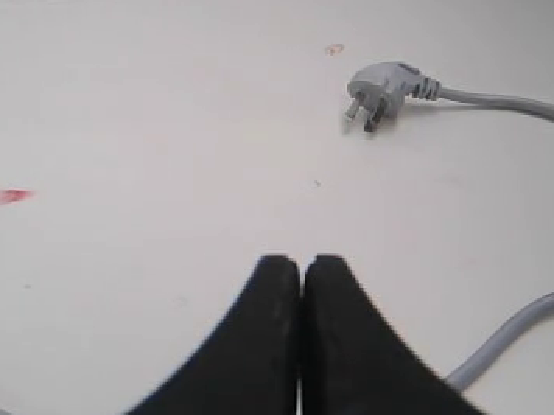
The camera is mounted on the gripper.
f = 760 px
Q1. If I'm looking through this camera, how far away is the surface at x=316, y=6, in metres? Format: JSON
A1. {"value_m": 0.617}

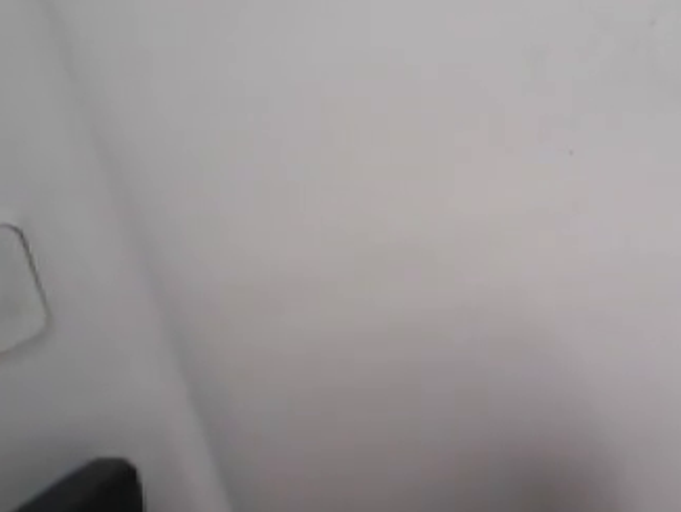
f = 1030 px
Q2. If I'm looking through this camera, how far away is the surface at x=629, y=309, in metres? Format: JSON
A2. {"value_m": 0.153}

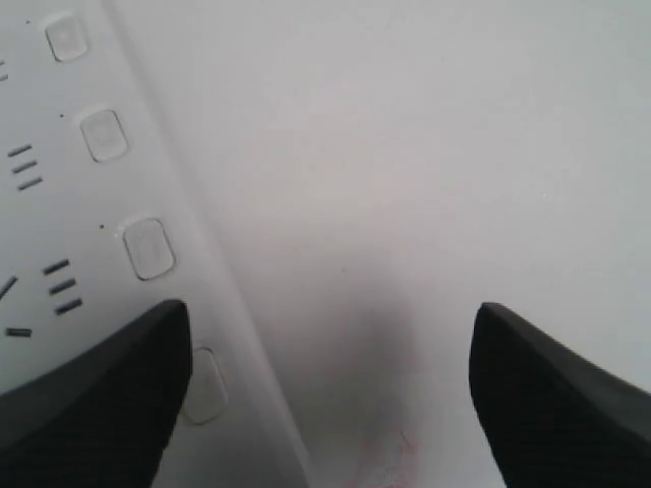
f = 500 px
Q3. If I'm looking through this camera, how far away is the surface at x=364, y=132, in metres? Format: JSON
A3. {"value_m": 0.184}

